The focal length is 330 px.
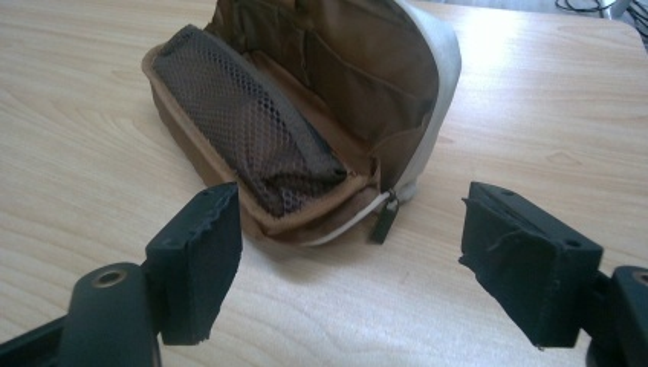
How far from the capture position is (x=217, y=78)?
214 mm

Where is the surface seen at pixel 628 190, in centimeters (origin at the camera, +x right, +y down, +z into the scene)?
(19.7, 0.4, 21.1)

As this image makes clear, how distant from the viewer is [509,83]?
0.282 meters

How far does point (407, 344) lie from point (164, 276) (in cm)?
13.8

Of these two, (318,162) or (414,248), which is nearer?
(318,162)

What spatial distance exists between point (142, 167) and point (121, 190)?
0.023 m

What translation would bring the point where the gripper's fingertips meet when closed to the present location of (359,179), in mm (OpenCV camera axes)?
(10, -11, 58)

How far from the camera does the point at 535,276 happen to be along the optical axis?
72mm

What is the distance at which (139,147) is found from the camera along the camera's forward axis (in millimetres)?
261

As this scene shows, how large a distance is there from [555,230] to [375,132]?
0.150m

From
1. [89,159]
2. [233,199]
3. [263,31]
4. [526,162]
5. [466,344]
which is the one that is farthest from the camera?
[263,31]

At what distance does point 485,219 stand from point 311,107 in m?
0.203

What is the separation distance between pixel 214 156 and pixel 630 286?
0.586 ft

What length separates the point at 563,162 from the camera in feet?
0.747

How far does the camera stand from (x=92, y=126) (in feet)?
0.920

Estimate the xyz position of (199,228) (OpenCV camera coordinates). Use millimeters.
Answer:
(-27, 10, 73)

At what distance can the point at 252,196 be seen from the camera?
0.571ft

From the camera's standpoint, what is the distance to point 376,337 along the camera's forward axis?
0.168 meters

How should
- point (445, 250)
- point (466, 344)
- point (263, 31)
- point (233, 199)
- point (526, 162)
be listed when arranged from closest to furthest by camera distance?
point (233, 199)
point (466, 344)
point (445, 250)
point (526, 162)
point (263, 31)

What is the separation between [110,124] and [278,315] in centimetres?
22.3

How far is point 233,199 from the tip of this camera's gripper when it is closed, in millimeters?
39

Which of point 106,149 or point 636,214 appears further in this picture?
point 106,149

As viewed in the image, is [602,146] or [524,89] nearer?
[602,146]

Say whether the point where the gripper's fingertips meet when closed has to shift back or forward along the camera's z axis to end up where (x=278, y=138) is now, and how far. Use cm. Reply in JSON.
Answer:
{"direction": "forward", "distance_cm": 6.4}

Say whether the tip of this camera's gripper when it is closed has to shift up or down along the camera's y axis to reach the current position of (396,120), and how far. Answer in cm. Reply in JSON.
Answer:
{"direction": "up", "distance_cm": 4.6}

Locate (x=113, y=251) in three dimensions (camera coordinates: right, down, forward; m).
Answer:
(-0.130, 0.042, 0.206)

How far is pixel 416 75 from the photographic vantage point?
172 mm
